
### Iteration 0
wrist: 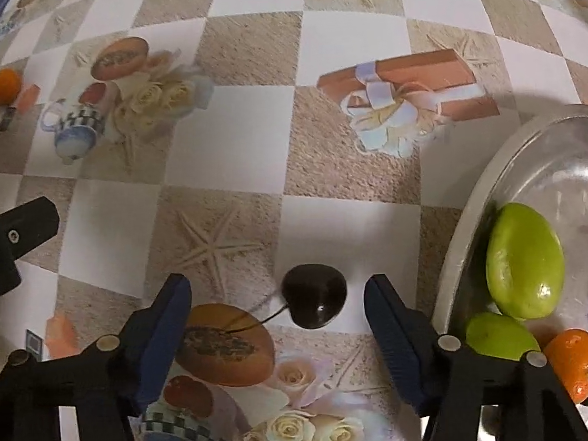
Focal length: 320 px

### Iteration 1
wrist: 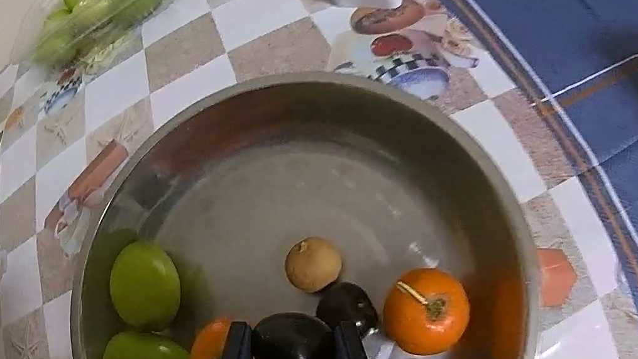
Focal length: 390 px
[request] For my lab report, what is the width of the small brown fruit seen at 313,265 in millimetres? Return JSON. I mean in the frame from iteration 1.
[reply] {"answer_mm": 27}
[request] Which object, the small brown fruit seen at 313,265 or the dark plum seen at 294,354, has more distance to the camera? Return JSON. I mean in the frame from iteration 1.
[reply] {"answer": "small brown fruit"}
